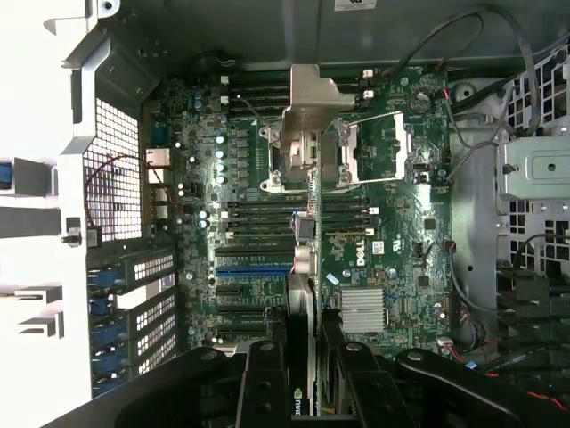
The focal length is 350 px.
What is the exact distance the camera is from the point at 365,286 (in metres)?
0.360

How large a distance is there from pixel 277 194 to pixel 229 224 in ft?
0.190

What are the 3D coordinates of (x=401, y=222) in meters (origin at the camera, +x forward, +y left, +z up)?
(0.359, -0.120, -0.004)

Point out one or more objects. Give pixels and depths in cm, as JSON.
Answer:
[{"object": "gpu", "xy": [302, 299], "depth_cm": 14.8}, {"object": "motherboard", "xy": [383, 259], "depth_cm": 36.0}]

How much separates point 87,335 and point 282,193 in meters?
0.214

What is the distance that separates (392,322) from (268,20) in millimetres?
303

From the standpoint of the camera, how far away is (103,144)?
0.898ft

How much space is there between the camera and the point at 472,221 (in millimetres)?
370

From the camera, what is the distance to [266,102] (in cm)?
36.4

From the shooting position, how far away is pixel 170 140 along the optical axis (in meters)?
0.370

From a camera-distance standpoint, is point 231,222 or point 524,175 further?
point 231,222

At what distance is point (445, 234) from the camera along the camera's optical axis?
1.170ft

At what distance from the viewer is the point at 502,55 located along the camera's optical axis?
0.342m

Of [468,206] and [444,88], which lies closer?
[444,88]

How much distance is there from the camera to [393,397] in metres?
0.080

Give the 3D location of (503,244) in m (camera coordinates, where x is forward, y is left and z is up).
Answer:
(0.367, -0.232, -0.028)

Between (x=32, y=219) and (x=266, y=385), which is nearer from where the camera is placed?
(x=266, y=385)

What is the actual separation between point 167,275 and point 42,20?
8.94 inches
